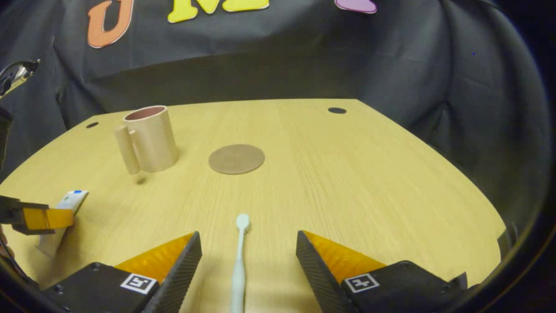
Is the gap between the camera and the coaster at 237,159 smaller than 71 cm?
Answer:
Yep.
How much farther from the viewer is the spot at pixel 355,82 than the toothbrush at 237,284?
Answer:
46.0 cm.
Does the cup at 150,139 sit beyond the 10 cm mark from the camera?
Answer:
Yep.
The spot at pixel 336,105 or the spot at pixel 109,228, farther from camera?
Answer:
The spot at pixel 336,105.
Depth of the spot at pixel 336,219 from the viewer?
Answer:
20.2 cm.
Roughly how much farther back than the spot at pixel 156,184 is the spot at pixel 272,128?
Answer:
17.5 cm.
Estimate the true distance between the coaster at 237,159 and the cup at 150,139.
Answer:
13.9 cm.
